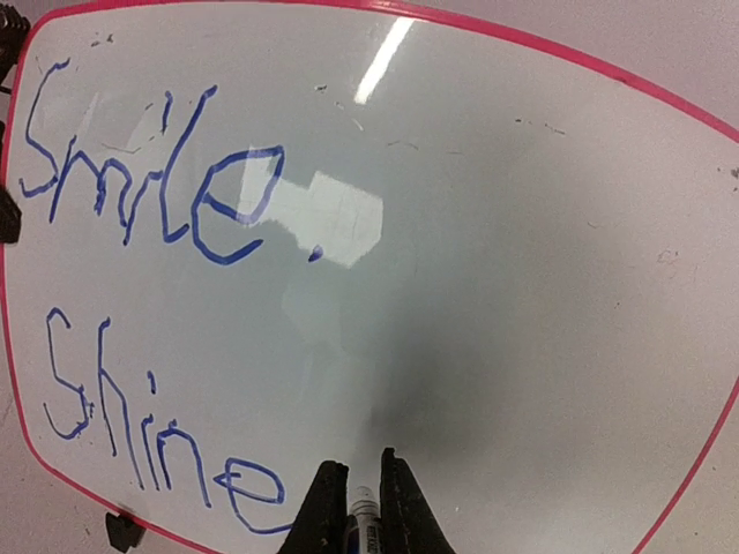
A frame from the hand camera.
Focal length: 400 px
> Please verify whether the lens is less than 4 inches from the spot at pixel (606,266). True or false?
false
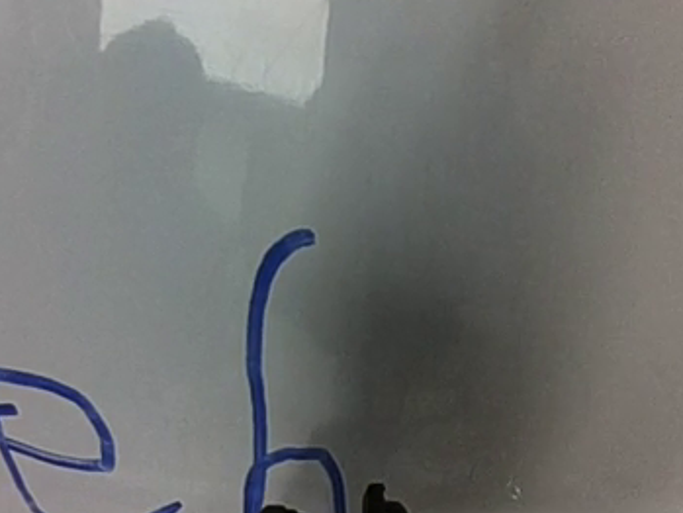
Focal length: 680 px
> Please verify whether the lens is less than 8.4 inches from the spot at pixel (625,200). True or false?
true
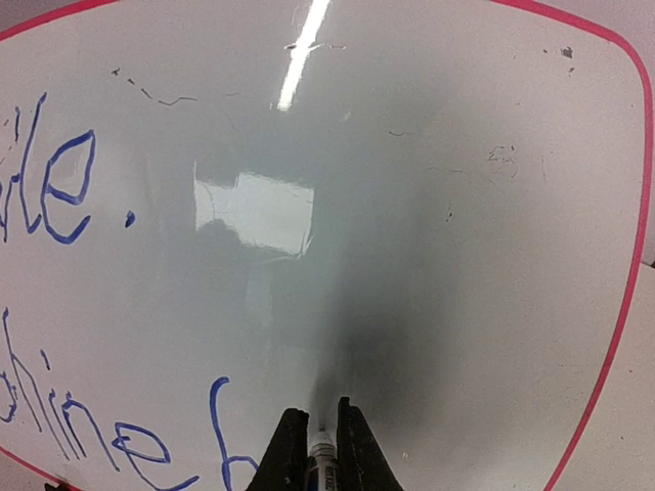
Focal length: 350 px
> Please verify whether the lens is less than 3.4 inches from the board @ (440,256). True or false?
false
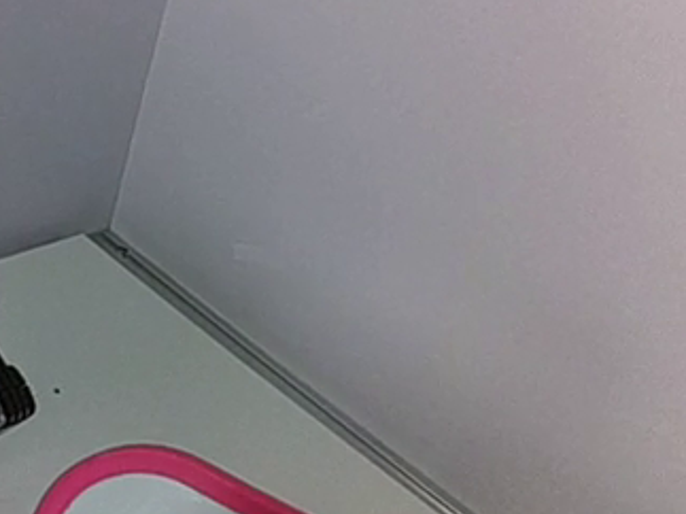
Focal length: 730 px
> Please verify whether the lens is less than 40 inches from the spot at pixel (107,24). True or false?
true
